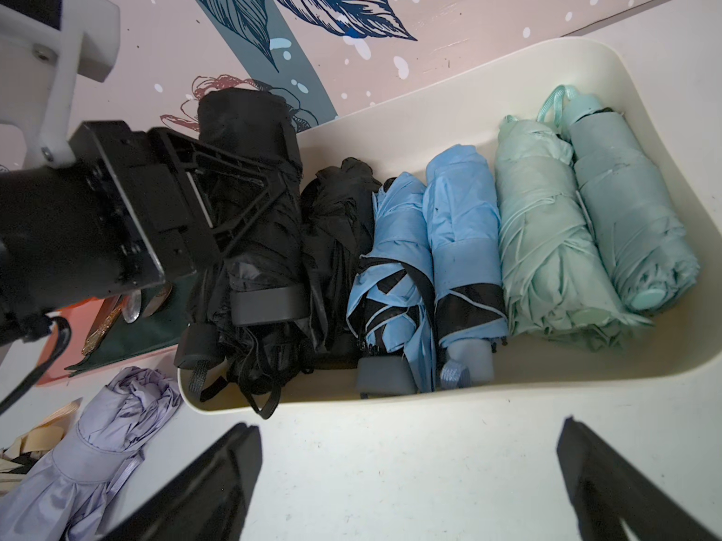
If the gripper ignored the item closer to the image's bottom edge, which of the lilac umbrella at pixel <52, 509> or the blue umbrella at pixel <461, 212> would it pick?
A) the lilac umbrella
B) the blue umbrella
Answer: B
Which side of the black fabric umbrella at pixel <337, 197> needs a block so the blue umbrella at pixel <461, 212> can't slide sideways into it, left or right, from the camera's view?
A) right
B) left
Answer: A
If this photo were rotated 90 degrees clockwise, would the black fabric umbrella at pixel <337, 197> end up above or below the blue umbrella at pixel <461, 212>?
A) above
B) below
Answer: A
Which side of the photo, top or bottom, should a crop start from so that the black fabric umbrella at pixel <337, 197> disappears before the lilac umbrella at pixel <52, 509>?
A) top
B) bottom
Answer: A
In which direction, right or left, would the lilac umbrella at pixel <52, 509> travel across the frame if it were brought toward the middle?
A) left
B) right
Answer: B
